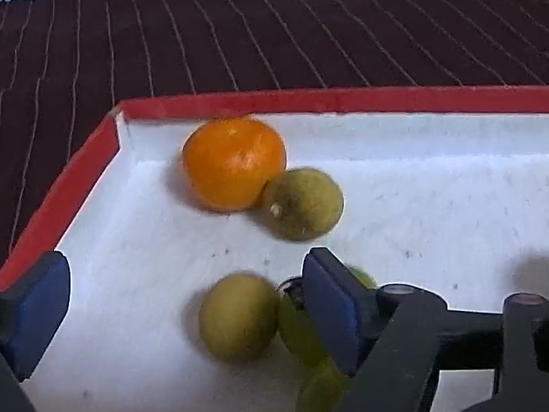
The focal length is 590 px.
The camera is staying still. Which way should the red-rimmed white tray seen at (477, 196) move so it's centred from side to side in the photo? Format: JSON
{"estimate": "left"}

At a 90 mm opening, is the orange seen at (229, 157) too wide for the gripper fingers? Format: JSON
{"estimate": false}

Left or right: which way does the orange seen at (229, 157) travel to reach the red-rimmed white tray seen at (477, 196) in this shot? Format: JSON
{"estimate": "right"}

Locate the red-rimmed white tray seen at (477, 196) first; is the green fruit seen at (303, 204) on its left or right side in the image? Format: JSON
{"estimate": "left"}

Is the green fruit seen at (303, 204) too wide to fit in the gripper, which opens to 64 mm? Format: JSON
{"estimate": false}

